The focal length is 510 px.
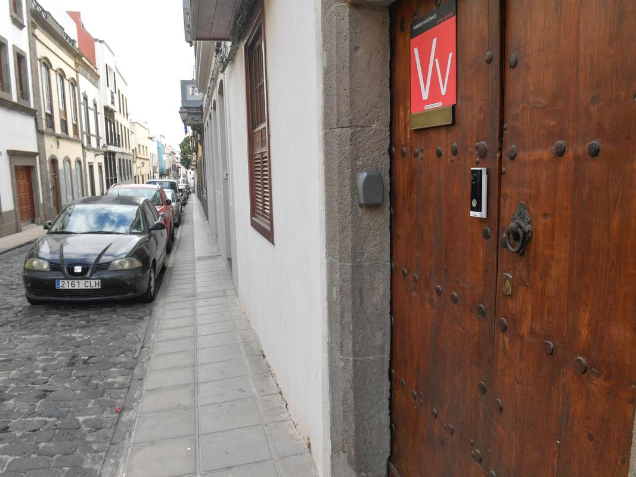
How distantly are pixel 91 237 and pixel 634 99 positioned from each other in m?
7.81

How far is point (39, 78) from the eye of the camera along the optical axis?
71.4 feet

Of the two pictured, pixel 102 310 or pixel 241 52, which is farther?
pixel 102 310

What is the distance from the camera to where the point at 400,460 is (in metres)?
2.42

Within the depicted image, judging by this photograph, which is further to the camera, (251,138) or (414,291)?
(251,138)

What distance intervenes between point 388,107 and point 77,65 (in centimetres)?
3161

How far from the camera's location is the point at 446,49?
1.81 metres

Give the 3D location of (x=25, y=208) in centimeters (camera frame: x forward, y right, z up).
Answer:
(1984, -1156, 119)

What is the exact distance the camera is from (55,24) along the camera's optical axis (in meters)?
24.4

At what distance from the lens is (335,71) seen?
7.41ft

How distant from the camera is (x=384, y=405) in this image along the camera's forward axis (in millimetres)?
2471

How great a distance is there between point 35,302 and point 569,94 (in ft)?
26.0

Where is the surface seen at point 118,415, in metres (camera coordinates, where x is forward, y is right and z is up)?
(4.06, -1.61, -1.43)

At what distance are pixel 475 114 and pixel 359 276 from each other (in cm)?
95

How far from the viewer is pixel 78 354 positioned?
5.48 m

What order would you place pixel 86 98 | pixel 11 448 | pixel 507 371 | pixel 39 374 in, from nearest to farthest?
pixel 507 371, pixel 11 448, pixel 39 374, pixel 86 98

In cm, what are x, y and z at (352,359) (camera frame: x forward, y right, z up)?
(241, 16, -58)

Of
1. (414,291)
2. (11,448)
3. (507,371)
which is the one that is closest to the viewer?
(507,371)

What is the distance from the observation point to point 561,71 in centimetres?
129

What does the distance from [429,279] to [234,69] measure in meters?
4.83

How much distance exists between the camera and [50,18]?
23725 mm

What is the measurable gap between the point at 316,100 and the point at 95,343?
4609 millimetres
